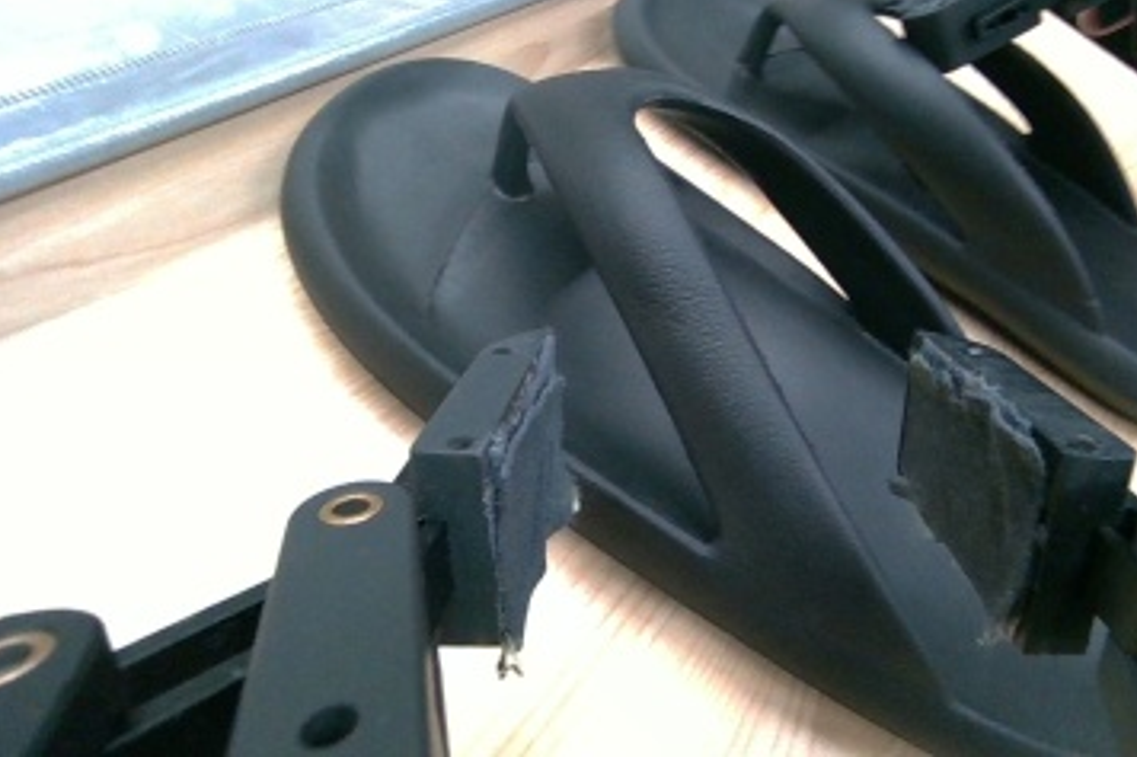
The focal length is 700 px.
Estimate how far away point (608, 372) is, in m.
0.181
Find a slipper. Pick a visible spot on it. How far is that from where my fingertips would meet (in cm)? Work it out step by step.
Where the fingertips would meet: at (723, 419), depth ≈ 11.4 cm
Slipper: at (493, 221), depth ≈ 19.9 cm
Forward = object depth − fingertip depth = 19.9 − 11.4 = 8.5 cm
Right of the fingertips ≈ -5.9 cm
Down from the fingertips ≈ -5.1 cm
Straight-line distance = √(forward² + right² + down²) = √(8.5² + (-5.9)² + (-5.1)²) = 11.5 cm
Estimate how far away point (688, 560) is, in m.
0.155
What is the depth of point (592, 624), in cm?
16.4
